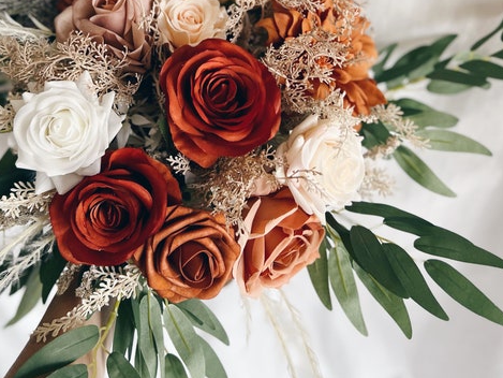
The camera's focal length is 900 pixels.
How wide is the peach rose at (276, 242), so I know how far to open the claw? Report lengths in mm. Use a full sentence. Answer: The width across the peach rose at (276, 242) works out to 74 mm.
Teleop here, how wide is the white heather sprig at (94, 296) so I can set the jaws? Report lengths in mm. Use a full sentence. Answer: The white heather sprig at (94, 296) has a width of 24 mm.
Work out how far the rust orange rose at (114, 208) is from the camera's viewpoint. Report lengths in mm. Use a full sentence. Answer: From the viewpoint of this photo, the rust orange rose at (114, 208) is 599 mm away.
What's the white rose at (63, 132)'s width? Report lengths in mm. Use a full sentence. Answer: The white rose at (63, 132) is approximately 80 mm in width.
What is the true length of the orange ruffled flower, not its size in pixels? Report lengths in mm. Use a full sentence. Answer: From one end to the other, the orange ruffled flower is roughly 110 mm.
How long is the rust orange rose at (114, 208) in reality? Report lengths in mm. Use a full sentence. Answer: Measured along its longest side, the rust orange rose at (114, 208) is about 90 mm.
